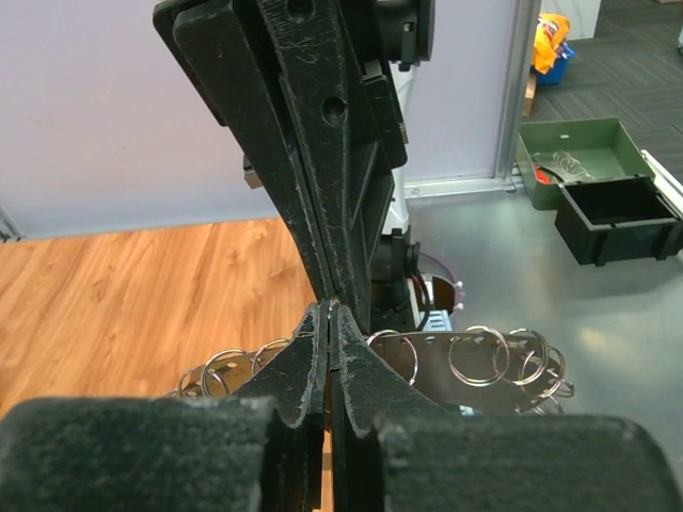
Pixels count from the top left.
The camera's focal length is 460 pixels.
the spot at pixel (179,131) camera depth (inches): 32.7
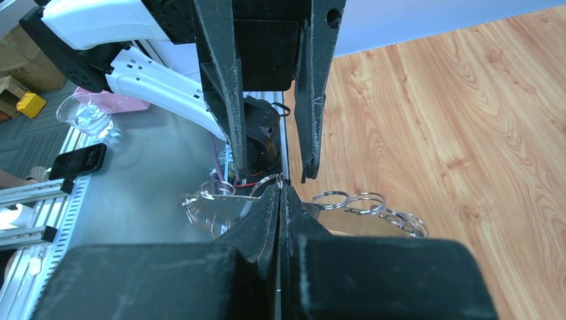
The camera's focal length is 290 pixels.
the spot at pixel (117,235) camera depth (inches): 22.2
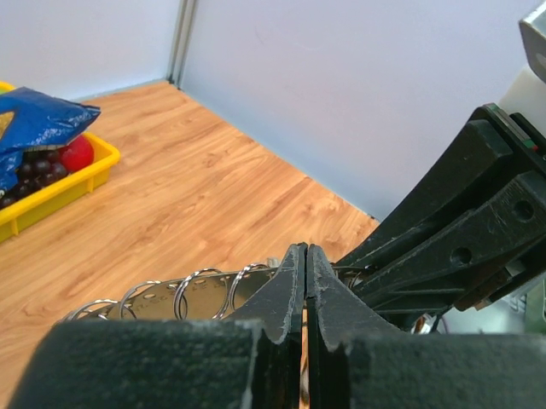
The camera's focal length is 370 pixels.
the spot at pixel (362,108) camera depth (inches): 32.2
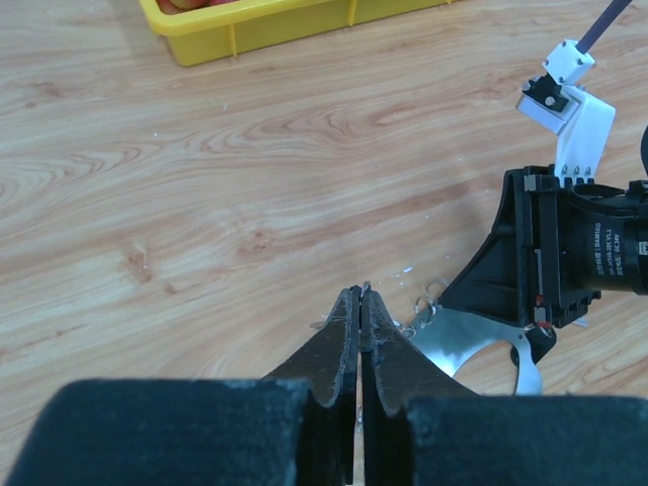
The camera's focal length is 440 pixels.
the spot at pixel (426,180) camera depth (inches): 15.6
